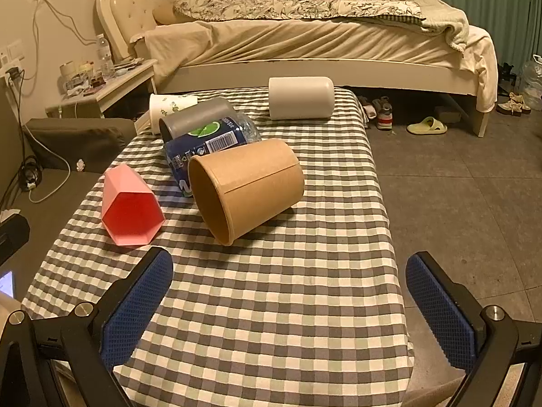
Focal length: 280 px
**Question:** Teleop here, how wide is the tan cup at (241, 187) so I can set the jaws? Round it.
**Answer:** 7 centimeters

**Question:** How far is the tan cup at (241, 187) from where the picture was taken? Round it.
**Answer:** 23 centimeters

